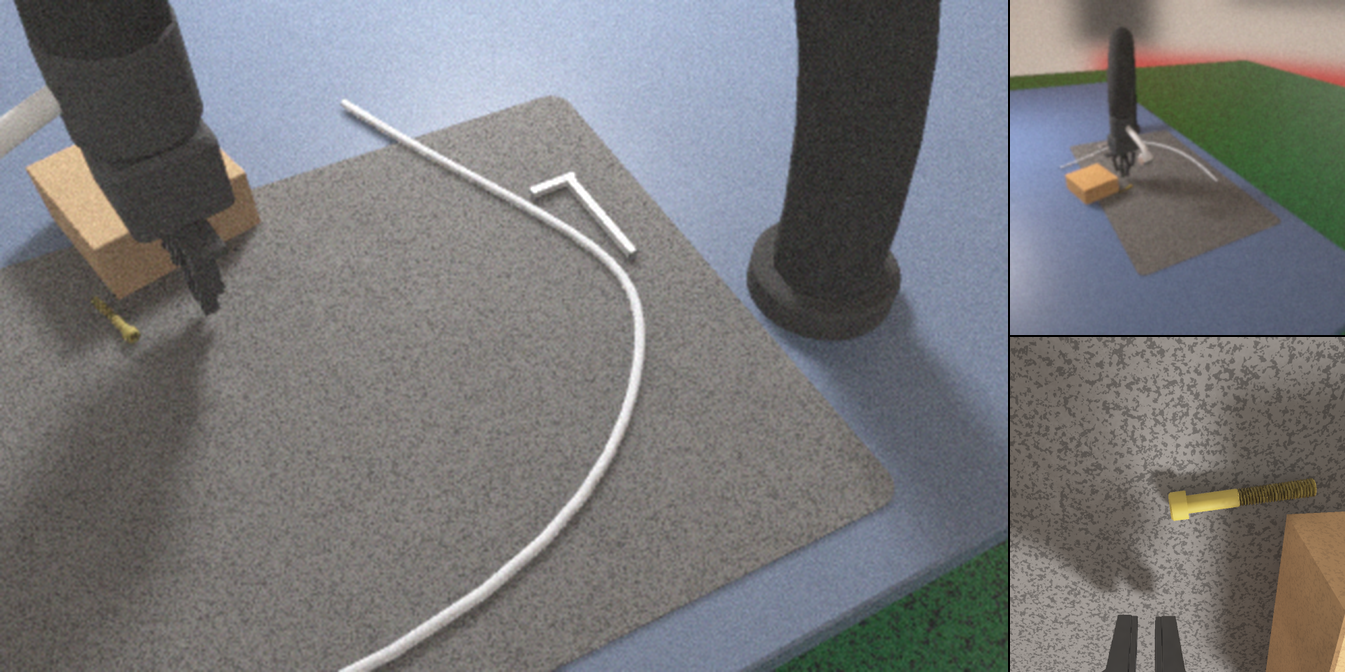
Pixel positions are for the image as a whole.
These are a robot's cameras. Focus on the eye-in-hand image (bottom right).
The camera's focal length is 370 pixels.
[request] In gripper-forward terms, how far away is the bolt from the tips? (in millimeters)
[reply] 5 mm
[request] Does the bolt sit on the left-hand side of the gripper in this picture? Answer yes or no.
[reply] no
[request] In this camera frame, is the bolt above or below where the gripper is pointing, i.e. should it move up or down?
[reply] up
